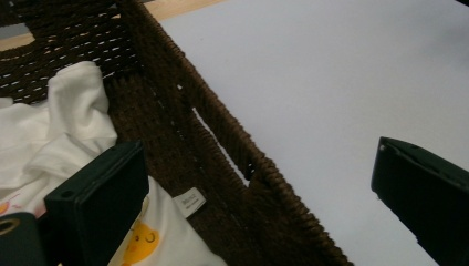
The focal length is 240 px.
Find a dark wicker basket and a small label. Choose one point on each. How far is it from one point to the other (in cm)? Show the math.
Dark wicker basket: at (256, 225), depth: about 17.0 cm
Small label: at (189, 202), depth: about 21.2 cm
Difference across the image: about 5.5 cm
Depth difference = 21.2 - 17.0 = 4.2 cm
Distance = sqrt(difference across the image^2 + depth difference^2) = sqrt(5.5^2 + 4.2^2) = 6.9 cm
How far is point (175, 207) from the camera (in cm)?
20.3
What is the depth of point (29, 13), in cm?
20.6
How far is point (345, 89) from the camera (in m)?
0.322
